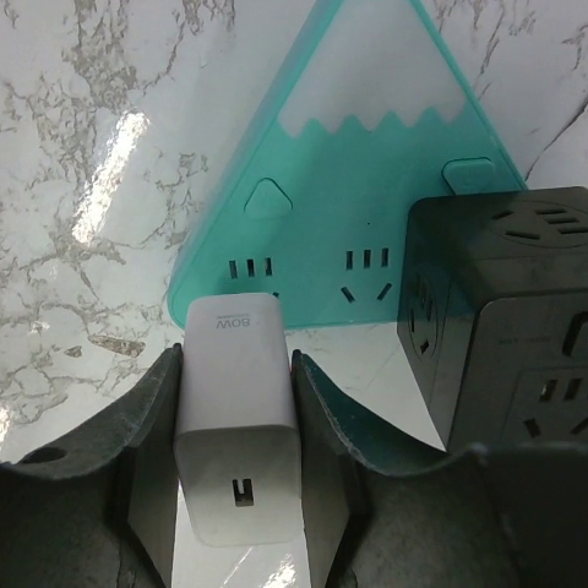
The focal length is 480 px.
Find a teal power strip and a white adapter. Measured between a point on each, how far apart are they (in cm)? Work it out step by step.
Teal power strip: pixel (369, 125), depth ≈ 14.8 cm
White adapter: pixel (237, 428), depth ≈ 11.3 cm
Offset in the image plane ≈ 9.3 cm
Depth offset = 14.8 - 11.3 = 3.5 cm
Distance = √(offset in the image plane² + depth offset²) = √(9.3² + 3.5²) = 9.9 cm
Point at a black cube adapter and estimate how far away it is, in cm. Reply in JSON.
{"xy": [520, 311], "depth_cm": 11.1}
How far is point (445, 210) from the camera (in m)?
0.148
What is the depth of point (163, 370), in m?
0.124
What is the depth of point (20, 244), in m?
0.209
